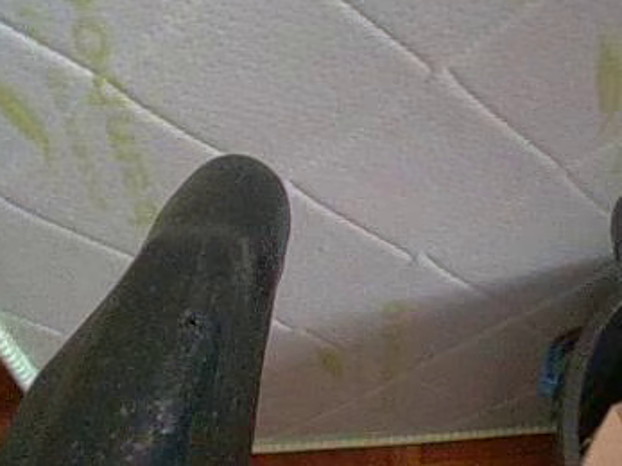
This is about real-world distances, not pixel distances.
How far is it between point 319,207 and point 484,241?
111mm

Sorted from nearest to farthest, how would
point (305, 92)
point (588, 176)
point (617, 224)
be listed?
point (617, 224) < point (305, 92) < point (588, 176)

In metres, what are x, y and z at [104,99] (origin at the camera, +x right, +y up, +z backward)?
(-0.096, 0.063, -0.350)

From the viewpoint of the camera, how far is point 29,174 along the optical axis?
0.393 m

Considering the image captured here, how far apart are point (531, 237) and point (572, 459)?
0.140 metres

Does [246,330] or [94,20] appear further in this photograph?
[94,20]

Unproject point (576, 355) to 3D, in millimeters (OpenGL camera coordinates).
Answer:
(149, -70, -402)

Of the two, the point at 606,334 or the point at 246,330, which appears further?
the point at 606,334

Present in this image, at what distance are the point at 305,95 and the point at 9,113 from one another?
0.139 m

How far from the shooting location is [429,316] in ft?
1.724

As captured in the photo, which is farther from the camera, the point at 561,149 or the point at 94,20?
the point at 561,149

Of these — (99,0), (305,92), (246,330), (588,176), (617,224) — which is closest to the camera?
(246,330)

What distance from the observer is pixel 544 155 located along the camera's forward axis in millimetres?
388

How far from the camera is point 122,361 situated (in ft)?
0.213

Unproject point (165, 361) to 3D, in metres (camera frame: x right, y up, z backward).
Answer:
(-0.012, -0.011, -0.065)

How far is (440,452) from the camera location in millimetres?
671

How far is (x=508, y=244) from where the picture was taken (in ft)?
1.499

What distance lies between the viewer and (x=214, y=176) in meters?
0.096

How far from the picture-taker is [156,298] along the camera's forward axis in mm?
71

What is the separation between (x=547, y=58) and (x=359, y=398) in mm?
384

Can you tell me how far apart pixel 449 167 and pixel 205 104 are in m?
0.135

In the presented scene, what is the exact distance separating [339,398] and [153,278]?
57.7 cm

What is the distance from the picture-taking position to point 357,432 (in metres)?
0.682
